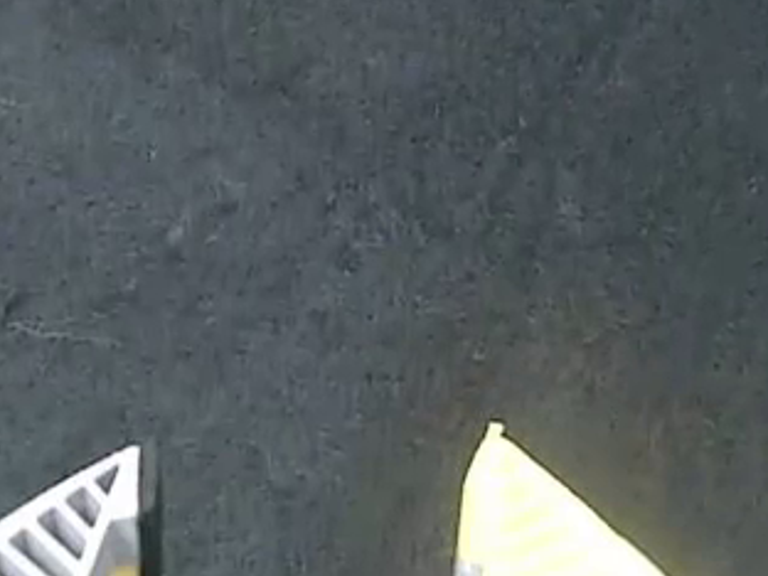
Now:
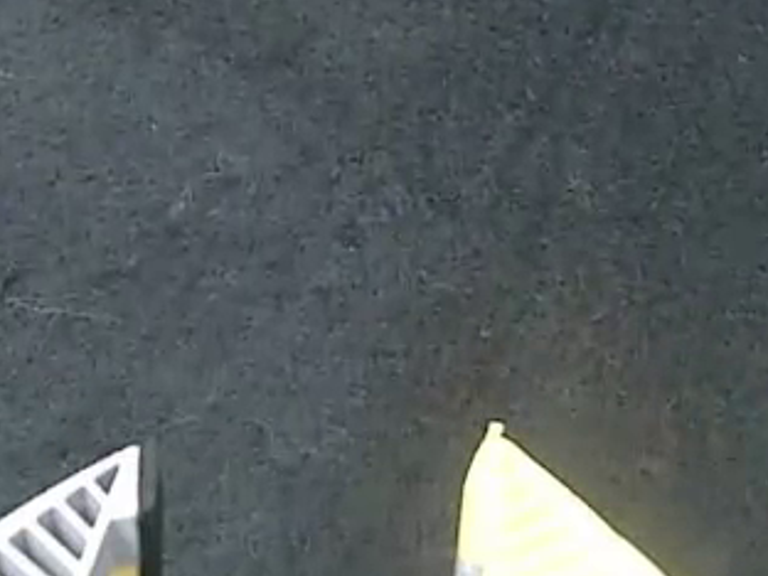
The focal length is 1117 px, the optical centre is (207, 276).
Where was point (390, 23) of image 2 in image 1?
[384, 51]
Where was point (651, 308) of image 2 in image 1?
[640, 331]
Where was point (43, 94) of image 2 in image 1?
[44, 121]
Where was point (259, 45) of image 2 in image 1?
[256, 72]
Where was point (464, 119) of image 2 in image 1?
[456, 145]
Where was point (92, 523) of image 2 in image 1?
on the gripper
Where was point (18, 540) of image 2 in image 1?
on the gripper
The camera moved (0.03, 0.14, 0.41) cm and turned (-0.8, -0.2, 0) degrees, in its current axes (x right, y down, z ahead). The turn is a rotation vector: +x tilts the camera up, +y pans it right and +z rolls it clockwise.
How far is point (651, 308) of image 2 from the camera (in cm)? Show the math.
Match in image 1: (640, 331)
Lens distortion: small
Corrected for the turn = (640, 331) rotated by (0.8, 0.2, 0) degrees = (644, 315)
Parallax in x = 644 - 651 = -7 px, too small to triangulate
Estimated depth ~ 21.7 cm
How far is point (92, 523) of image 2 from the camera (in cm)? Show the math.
Match in image 1: it moves with the camera, so can't triangulate
Estimated depth ~ 12.1 cm
